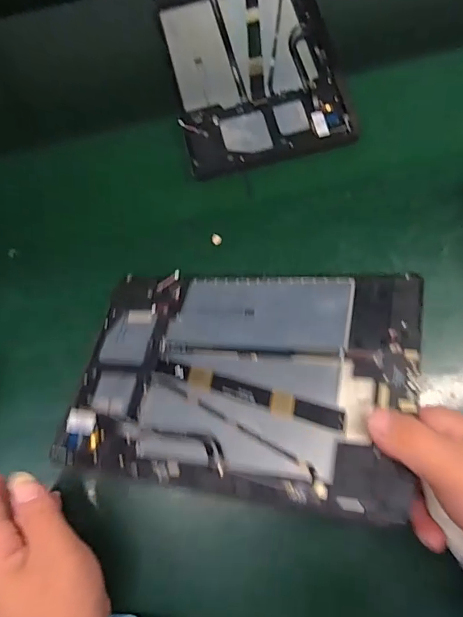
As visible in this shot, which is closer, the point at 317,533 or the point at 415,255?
the point at 317,533

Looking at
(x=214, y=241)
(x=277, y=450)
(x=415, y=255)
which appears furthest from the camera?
(x=214, y=241)

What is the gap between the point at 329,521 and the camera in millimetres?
309

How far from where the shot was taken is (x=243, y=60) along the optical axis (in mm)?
437

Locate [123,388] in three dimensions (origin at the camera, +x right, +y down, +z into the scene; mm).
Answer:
(-74, 59, 324)

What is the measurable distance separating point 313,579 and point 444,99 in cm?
43.6

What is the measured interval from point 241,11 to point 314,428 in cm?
42.2

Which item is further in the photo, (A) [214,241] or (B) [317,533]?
(A) [214,241]

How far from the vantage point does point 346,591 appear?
0.29m

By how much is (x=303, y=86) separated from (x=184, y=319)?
0.25 metres

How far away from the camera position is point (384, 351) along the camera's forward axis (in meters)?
0.26

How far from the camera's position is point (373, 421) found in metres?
0.23

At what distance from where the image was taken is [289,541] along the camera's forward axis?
0.32m

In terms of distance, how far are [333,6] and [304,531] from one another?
60.8 cm

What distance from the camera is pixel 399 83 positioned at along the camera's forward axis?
42.0 cm

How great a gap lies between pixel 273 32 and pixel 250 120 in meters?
0.10

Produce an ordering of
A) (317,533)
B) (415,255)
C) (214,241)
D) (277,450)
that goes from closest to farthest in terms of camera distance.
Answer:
(277,450) → (317,533) → (415,255) → (214,241)

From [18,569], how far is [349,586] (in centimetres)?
21.6

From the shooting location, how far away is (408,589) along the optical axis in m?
0.28

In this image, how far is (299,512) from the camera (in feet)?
1.04

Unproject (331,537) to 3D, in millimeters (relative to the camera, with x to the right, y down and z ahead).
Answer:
(75, 170, 307)

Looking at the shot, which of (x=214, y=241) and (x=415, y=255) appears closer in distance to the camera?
(x=415, y=255)

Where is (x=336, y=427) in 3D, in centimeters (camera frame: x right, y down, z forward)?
(6.4, 7.1, 24.9)
